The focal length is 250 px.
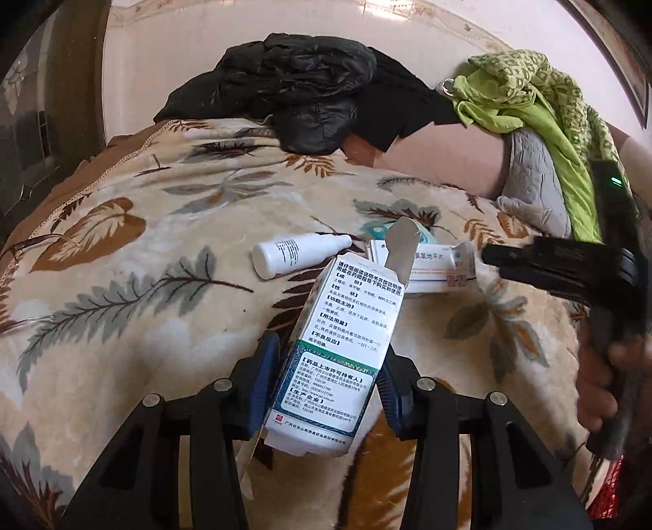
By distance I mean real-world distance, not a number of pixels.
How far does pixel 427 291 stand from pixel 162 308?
0.716ft

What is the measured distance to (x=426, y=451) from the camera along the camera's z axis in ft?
0.157

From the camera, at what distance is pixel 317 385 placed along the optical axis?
8.8cm

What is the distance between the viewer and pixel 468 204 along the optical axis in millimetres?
459

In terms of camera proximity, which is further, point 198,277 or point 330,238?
point 330,238

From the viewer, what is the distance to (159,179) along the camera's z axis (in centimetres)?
28.7

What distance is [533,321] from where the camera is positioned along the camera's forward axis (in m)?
0.226

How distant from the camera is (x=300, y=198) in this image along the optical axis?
0.288 m

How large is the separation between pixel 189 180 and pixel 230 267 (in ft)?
0.671

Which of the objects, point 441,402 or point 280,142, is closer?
point 441,402

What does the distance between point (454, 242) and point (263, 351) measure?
30.5 cm

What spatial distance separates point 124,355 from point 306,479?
0.444 feet

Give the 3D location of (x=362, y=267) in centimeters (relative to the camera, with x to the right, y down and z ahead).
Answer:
(1.6, -0.2, 11.0)

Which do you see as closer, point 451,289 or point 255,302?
point 255,302

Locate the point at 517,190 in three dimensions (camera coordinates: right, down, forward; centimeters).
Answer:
(50.0, -21.1, 48.2)

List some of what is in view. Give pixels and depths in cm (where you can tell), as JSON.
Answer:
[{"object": "leaf-patterned blanket", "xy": [143, 265], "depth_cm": 18.3}, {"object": "teal tissue pack", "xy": [379, 230]}, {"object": "white bottle", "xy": [298, 255], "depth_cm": 20.0}, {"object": "black jacket", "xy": [302, 98], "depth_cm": 40.8}, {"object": "flat white pill box", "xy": [436, 271], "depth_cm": 22.3}]

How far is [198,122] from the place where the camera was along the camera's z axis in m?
0.424

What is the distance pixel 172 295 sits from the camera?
15.9 cm
